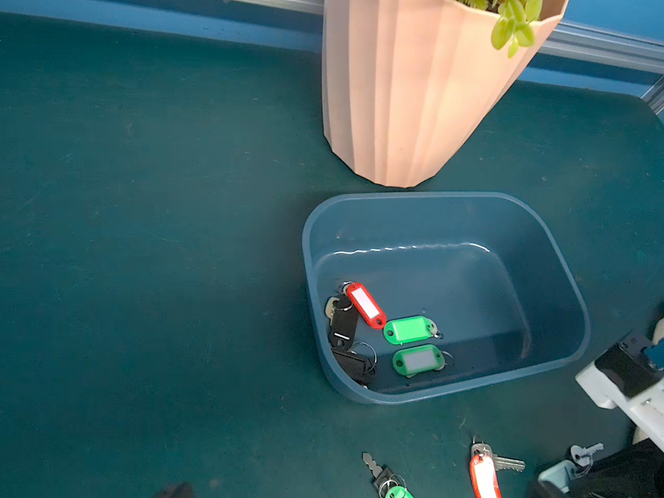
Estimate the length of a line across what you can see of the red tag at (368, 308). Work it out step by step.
True size ≈ 4.8 cm
Endpoints: (349, 283), (383, 327)
Size in pixels = √((383 - 349)² + (327 - 283)²) = 56 px
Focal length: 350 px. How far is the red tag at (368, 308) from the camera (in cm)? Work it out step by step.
Depth = focal length × true size / size in pixels = 350 × 4.8 / 56 = 30.0 cm
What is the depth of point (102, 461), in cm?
22.4
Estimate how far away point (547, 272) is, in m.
0.336
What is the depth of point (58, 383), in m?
0.234
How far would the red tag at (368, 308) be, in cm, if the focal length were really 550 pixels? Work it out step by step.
Depth = focal length × true size / size in pixels = 550 × 4.8 / 56 = 47.1 cm
